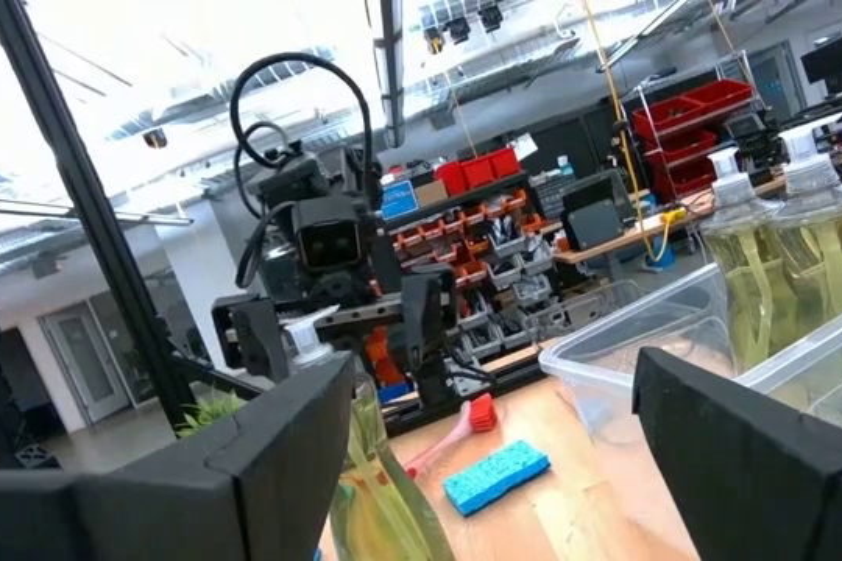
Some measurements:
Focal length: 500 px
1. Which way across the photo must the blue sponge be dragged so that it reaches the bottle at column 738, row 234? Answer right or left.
Right.
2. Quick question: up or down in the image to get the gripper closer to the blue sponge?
Down.
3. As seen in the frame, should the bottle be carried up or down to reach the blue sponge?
Down.
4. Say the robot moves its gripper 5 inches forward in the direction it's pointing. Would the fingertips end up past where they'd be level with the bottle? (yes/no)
No.
